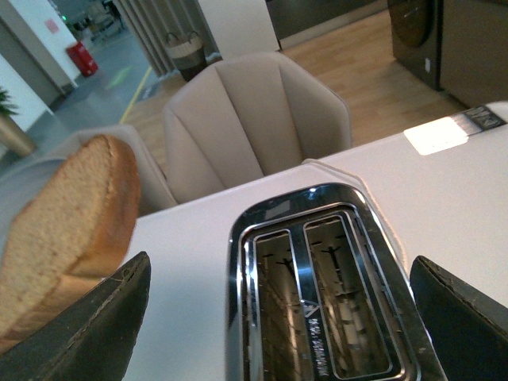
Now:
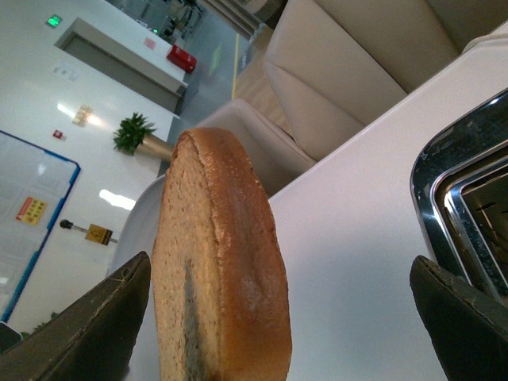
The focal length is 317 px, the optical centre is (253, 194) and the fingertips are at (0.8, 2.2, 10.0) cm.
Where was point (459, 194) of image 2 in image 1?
[253, 241]
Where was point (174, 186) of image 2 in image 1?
[76, 164]
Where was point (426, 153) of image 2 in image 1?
[246, 212]
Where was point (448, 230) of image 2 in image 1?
[241, 263]
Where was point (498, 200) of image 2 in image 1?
[274, 253]
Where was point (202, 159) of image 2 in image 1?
[112, 153]
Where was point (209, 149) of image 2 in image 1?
[117, 149]
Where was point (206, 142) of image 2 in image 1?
[116, 144]
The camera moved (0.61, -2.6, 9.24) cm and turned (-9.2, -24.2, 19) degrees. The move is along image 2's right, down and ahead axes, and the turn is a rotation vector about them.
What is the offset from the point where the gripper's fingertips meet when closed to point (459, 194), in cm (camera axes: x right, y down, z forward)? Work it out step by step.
In image 1: (253, 241)
Lens distortion: small
With the camera's turn undone = (253, 241) rotated by (9.2, 24.2, -19) degrees = (401, 166)
Parallax in x = 401 − 459 = -58 px
Pixels from centre = 401 − 253 = 148 px
Depth = (focal length × move right − pixels from centre × move ahead) ÷ parallax = (317 × 0.61 − 148 × 9.24) ÷ (-58) = (193.37 − 1367.52) ÷ (-58) = -1174.15 ÷ (-58) = 20.2 cm
Right of the camera = (x − centre x) × depth ÷ focal length = (459 − 253) × 20.2 ÷ 317 = 13.1 cm
Down from the camera = (y − centre y) × depth ÷ focal length = (194 − 194) × 20.2 ÷ 317 = 0.0 cm
Offset = (right, down, depth) − fingertips = (13.1, 0.0, 20.2) − (0.8, 2.2, 10.0) = (12.3, -2.2, 10.2) cm
Between the fingers? no
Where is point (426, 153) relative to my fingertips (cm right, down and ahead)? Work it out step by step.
In image 1: (246, 212)
Lens distortion: small
With the camera's turn undone = (246, 212) rotated by (9.2, 24.2, -19) degrees = (383, 138)
Parallax in x = 383 − 426 = -43 px
Pixels from centre = 383 − 253 = 130 px
Depth = (focal length × move right − pixels from centre × move ahead) ÷ parallax = (317 × 0.61 − 130 × 9.24) ÷ (-43) = (193.37 − 1201.2) ÷ (-43) = -1007.83 ÷ (-43) = 23.4 cm
Right of the camera = (x − centre x) × depth ÷ focal length = (426 − 253) × 23.4 ÷ 317 = 12.8 cm
Down from the camera = (y − centre y) × depth ÷ focal length = (153 − 194) × 23.4 ÷ 317 = -3.0 cm
Offset = (right, down, depth) − fingertips = (12.8, -3.0, 23.4) − (0.8, 2.2, 10.0) = (12.0, -5.2, 13.4) cm
Between the fingers? no
